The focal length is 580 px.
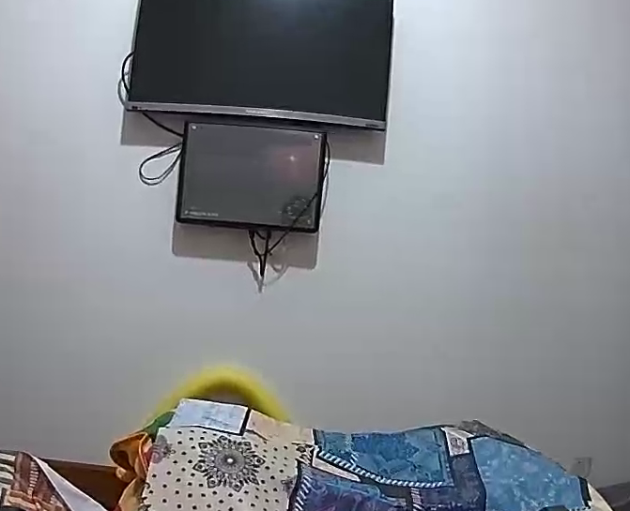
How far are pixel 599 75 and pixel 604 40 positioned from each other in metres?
0.141

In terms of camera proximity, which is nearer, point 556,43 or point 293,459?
point 293,459

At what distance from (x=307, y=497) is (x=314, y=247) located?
0.942 metres

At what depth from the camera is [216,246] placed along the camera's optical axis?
1.651 m

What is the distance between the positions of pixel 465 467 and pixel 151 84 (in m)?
1.270

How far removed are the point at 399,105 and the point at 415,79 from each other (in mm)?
101

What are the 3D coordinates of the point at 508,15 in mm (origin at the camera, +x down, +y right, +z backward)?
(-802, 628, -1703)

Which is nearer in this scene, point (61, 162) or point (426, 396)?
point (61, 162)

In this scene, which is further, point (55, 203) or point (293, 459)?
point (55, 203)

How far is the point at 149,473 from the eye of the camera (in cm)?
77.7

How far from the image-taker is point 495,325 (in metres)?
1.744

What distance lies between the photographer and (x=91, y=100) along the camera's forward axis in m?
1.597

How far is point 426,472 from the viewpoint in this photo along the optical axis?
3.213ft

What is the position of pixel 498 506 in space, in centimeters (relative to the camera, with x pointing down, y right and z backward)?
(40.5, 31.0, -85.6)

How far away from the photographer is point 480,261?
1.727 m

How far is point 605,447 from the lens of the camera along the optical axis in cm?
181.8

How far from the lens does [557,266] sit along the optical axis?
175.3 cm
